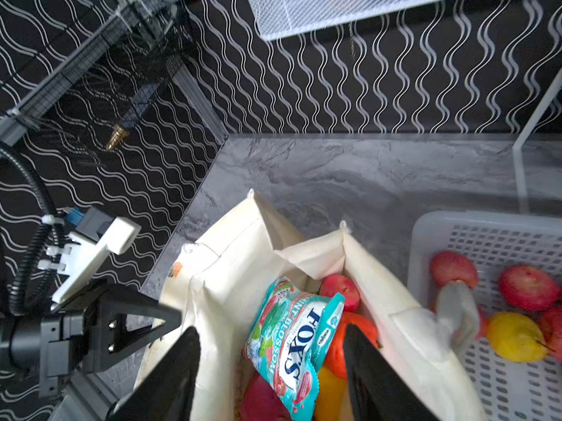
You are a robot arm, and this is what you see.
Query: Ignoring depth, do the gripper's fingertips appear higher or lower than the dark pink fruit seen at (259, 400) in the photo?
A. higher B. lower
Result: A.
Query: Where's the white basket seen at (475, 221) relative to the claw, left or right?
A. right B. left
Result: A.
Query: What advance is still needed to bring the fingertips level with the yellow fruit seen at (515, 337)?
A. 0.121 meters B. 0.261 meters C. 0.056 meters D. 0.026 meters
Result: A.
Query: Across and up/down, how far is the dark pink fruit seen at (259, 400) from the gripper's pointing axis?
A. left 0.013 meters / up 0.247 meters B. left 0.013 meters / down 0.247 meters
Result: B.
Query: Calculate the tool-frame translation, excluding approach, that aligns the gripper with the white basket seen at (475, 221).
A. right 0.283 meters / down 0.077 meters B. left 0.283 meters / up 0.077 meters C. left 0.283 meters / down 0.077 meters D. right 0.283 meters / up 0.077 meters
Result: A.
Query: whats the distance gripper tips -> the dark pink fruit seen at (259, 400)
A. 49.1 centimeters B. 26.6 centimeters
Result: B.
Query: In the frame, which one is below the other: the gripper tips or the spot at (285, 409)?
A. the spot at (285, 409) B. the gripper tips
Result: A.
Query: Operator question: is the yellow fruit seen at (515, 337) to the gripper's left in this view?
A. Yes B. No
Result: B.
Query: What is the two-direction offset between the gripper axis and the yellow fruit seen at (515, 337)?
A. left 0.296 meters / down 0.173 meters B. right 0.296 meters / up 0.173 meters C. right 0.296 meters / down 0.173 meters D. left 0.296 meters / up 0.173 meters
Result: C.
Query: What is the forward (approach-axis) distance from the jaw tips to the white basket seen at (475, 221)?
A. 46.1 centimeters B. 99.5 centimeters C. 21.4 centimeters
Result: C.
